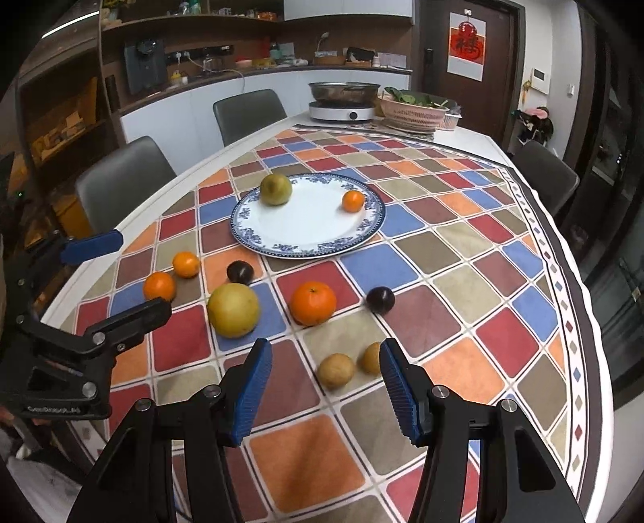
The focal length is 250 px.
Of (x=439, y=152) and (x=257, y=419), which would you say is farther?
(x=439, y=152)

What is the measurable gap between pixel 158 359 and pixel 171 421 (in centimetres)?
18.2

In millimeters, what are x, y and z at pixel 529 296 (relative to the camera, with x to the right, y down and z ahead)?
(263, 25, 239)

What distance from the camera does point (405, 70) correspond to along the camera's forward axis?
138.1 cm

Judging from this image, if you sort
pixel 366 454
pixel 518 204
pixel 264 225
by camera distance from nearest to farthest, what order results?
pixel 366 454
pixel 264 225
pixel 518 204

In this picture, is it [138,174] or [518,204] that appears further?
[138,174]

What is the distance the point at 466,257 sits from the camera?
28.6 centimetres

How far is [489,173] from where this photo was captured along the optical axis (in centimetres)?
49.8

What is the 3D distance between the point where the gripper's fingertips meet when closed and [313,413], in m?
0.082

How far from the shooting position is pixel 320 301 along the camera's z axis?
0.210 meters

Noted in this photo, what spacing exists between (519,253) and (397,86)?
5.955ft

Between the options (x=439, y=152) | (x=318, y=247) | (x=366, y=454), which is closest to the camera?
(x=366, y=454)

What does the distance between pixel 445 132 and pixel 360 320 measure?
2.991 ft

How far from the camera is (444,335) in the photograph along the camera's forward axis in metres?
0.214

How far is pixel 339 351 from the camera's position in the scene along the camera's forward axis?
209mm

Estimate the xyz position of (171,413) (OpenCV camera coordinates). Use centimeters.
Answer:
(-5.4, 4.8, 6.5)

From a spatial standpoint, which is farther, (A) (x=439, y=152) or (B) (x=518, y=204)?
(A) (x=439, y=152)

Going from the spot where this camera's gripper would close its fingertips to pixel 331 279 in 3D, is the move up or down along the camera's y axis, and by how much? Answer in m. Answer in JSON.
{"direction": "up", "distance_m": 0.034}

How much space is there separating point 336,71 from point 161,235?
1945mm

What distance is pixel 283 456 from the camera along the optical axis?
14.8cm

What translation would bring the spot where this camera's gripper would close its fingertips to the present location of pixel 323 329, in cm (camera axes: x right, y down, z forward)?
(-0.3, 1.1, 9.5)

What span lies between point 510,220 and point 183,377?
0.532m

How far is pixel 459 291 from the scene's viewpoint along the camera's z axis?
0.817ft

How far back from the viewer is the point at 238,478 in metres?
0.132

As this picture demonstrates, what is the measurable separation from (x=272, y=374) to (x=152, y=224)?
14.24 inches

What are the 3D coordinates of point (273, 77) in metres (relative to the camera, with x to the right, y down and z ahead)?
(-0.362, -1.390, 1.285)

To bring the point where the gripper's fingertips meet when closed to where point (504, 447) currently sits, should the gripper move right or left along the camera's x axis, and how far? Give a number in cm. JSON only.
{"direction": "right", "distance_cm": 5.2}
